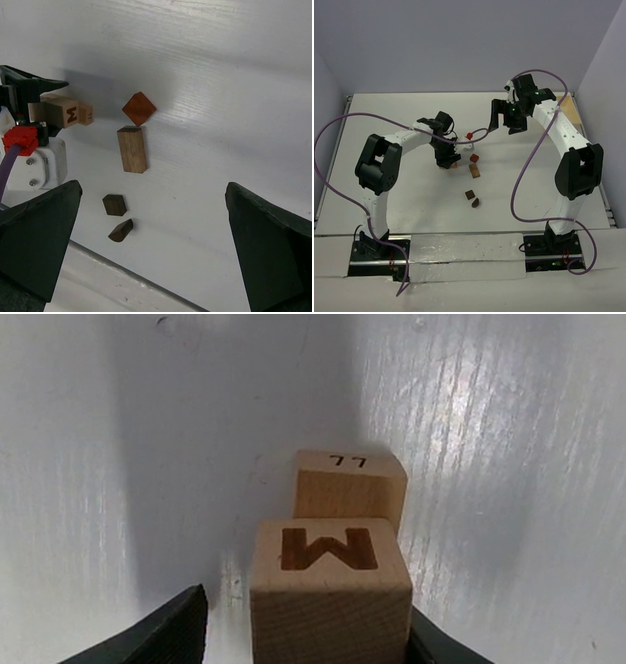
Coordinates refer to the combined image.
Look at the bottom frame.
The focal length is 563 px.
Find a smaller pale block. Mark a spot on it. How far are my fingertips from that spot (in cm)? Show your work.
Where the fingertips would meet: at (290, 600), depth: about 14.9 cm
Smaller pale block: at (347, 487), depth: about 12.3 cm
Ahead = object depth - fingertip depth = 12.3 - 14.9 = -2.6 cm
Right of the fingertips: about 1.3 cm
Down from the fingertips: about -2.8 cm
Distance = sqrt(ahead^2 + right^2 + down^2) = sqrt((-2.6)^2 + 1.3^2 + (-2.8)^2) = 4.0 cm
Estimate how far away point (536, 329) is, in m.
0.12
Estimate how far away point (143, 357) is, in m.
0.12
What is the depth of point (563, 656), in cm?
16.5
